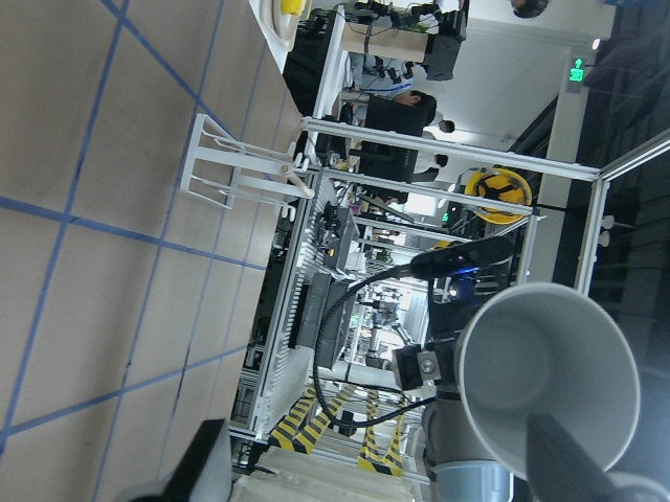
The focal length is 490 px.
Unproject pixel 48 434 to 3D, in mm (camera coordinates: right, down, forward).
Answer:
(-354, 222, 591)

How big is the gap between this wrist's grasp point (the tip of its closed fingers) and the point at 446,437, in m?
0.290

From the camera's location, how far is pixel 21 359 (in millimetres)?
518

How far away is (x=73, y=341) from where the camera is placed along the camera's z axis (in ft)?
1.982

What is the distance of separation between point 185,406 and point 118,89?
2.315ft

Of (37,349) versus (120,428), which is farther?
(120,428)

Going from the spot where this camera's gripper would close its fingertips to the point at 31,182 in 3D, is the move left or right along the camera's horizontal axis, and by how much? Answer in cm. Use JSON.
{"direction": "left", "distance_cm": 31.6}

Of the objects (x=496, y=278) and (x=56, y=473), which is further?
(x=56, y=473)

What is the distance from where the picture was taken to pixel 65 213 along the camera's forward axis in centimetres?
53.9

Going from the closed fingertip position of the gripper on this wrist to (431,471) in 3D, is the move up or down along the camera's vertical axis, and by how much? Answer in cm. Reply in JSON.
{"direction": "down", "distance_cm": 13.9}

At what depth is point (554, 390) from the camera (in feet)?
0.867

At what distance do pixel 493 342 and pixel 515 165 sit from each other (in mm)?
1323

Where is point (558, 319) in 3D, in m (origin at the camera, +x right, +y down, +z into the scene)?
(0.116, 0.035, 0.256)

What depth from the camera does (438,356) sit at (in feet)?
0.956

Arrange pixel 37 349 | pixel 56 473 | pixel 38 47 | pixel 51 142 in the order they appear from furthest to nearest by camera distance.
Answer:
1. pixel 56 473
2. pixel 37 349
3. pixel 51 142
4. pixel 38 47

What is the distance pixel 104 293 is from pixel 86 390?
0.444ft

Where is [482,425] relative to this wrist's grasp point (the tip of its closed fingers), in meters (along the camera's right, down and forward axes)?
(0.062, 0.032, 0.092)

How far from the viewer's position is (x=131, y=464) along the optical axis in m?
0.837

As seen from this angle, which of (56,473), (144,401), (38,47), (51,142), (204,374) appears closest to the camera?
(38,47)

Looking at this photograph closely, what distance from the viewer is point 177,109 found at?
73.5cm

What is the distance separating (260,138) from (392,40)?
1511 millimetres

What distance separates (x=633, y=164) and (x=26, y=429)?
136.0cm

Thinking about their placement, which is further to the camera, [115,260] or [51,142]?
[115,260]

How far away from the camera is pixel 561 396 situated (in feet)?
0.849

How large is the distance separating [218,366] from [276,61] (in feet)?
2.581

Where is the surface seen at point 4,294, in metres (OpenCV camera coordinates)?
(-0.328, 0.041, 0.476)

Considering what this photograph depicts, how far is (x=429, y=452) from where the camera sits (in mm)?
445
